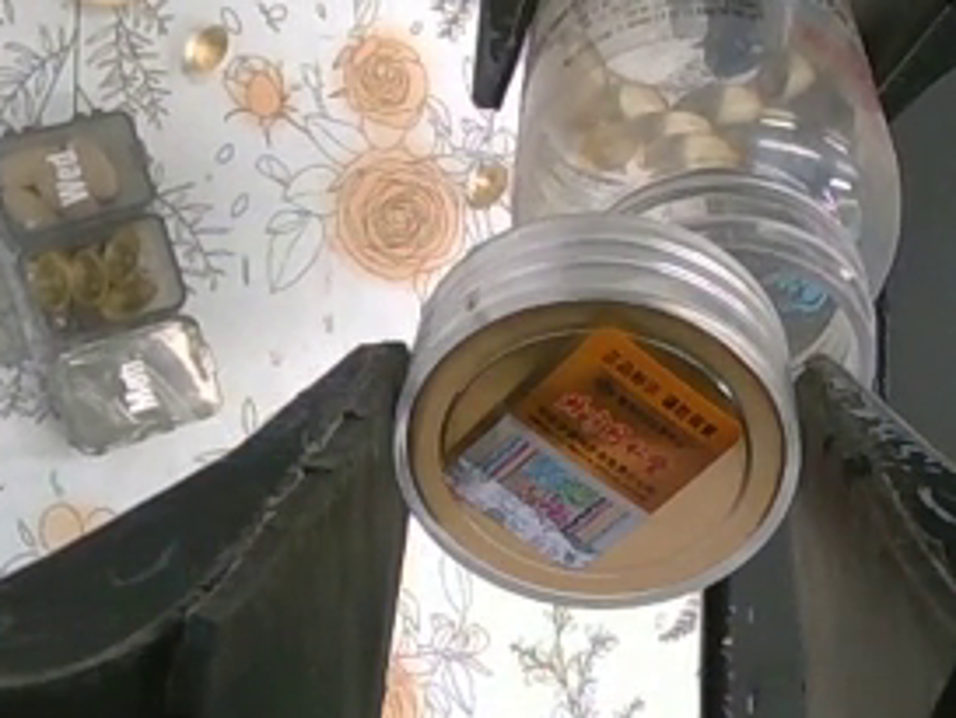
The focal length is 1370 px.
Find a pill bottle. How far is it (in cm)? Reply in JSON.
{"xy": [695, 92], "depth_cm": 16.5}
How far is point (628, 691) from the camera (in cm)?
42.8
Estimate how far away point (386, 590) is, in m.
0.132
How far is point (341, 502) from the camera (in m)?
0.105
